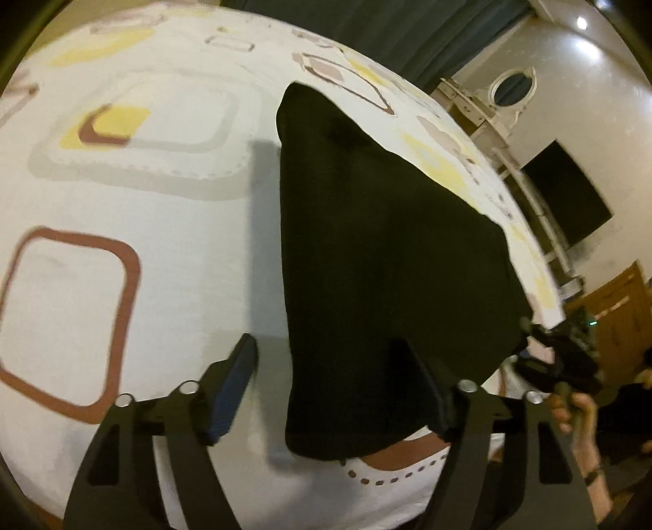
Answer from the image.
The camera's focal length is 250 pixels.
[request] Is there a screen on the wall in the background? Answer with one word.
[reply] Yes
[request] What's the distance between the spot at <356, 323> and the spot near <387, 253> (inches)? Roughly is fine. Tell me briefly.
[reply] Best guess: 2 inches.
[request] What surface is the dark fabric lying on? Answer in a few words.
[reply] A white patterned sheet
[request] For this image, determine the depth of the spot near <387, 253>. In inches, please. Roughly is fine. Tell me briefly.
[reply] 6 inches, roughly.
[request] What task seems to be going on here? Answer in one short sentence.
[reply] A piece of dark fabric is being handled or folded with grippers.
[request] Depth estimate for the spot at <376, 473>, please. In inches, please. Roughly is fine. Tell me briefly.
[reply] About 4 inches.
